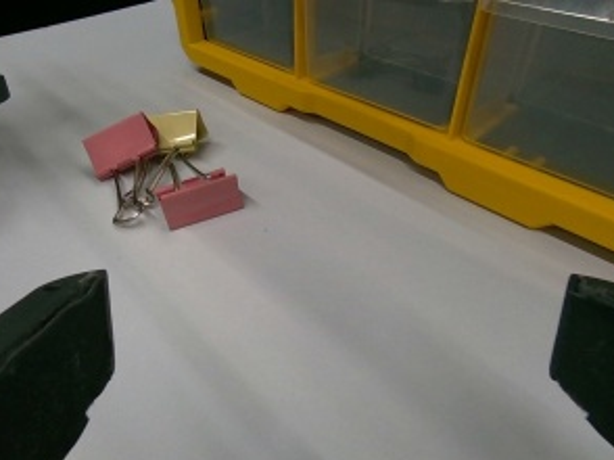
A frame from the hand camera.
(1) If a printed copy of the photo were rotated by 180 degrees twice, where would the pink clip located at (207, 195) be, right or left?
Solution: left
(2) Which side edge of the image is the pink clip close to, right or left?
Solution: left
